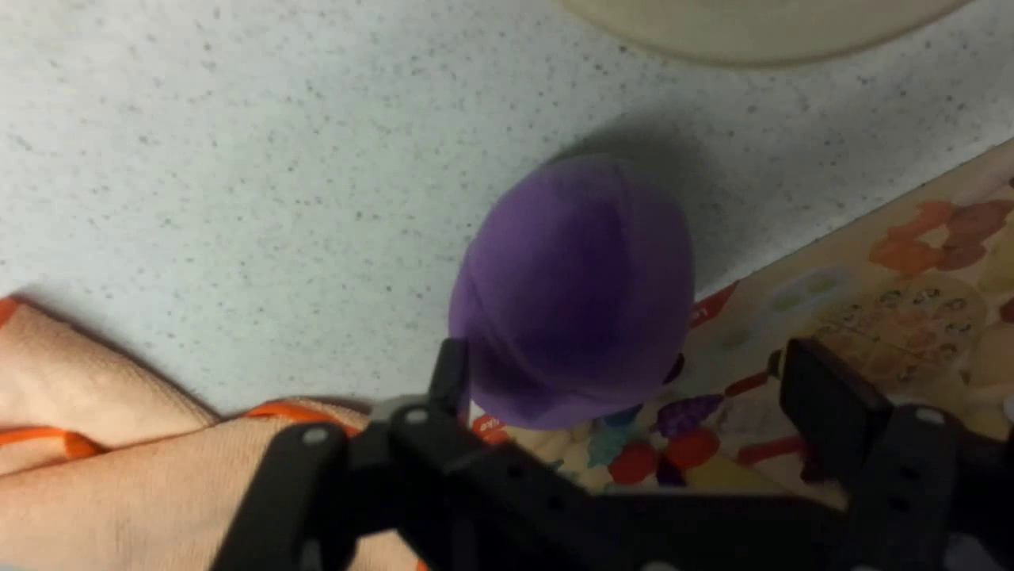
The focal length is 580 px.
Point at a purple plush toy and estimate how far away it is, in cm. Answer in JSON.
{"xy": [572, 298], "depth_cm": 14.2}
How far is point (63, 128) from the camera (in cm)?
16.5
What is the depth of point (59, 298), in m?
0.198
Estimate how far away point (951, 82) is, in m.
0.173
